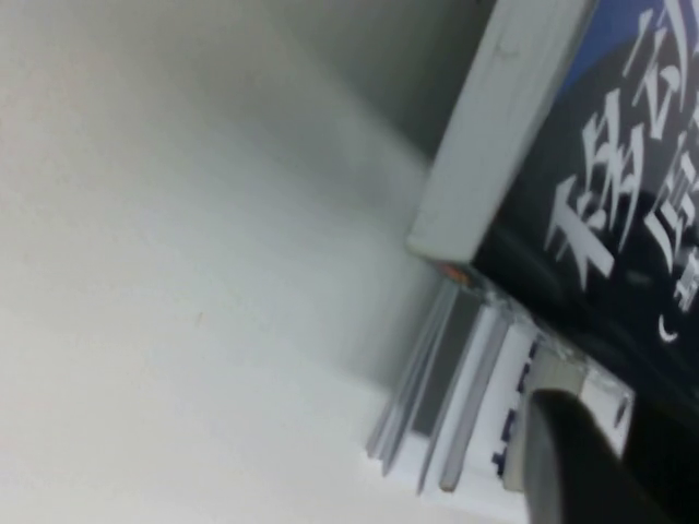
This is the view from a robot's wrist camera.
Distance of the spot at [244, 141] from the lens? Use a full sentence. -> In this image, the depth of the spot at [244, 141] is roughly 5.4 in.
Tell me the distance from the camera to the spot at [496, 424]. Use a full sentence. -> The spot at [496, 424] sits 6.7 in from the camera.
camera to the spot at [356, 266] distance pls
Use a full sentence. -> The distance between the camera and the spot at [356, 266] comes out to 6.5 in.
